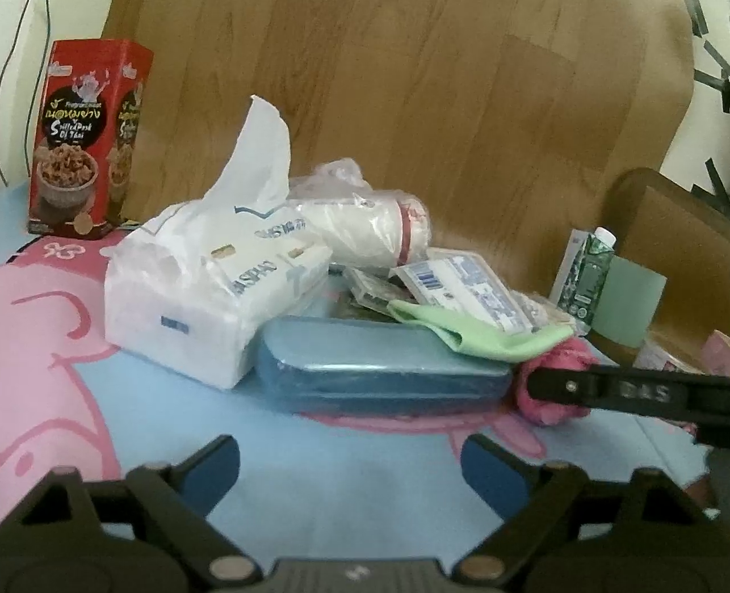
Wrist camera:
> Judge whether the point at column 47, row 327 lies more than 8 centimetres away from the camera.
yes
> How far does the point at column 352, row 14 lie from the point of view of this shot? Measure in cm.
roughly 39.2 centimetres
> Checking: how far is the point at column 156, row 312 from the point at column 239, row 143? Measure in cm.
roughly 9.7 centimetres
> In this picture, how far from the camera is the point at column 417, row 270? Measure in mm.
roughly 318 millimetres
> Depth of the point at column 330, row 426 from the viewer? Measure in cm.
roughly 18.7 centimetres
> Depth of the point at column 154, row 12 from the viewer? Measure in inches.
roughly 14.9 inches
